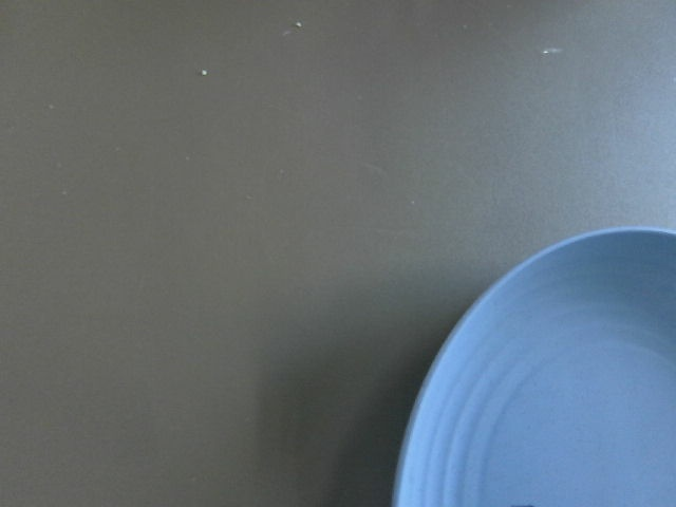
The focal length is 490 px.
### How far is the spot at (4, 222) from where the picture was taken?
A. 81mm
B. 177mm
C. 387mm
B

### How far is the spot at (217, 332) from where the picture was taken?
A. 186mm
B. 132mm
C. 93mm
D. 66mm
A

### How far is the spot at (418, 143) from where the picture was taken?
A. 52mm
B. 223mm
C. 460mm
D. 108mm
B

### How far is the spot at (203, 378) from where the picture was taken?
A. 181mm
B. 293mm
C. 473mm
A

### How far is the spot at (192, 338) from where the picture was taken?
A. 635mm
B. 341mm
C. 183mm
C

### How far is the spot at (276, 491) from where the picture was taken?
A. 93mm
B. 48mm
C. 179mm
C

### How far does the spot at (390, 34) lie from the point of view of this shot?
A. 231mm
B. 116mm
A

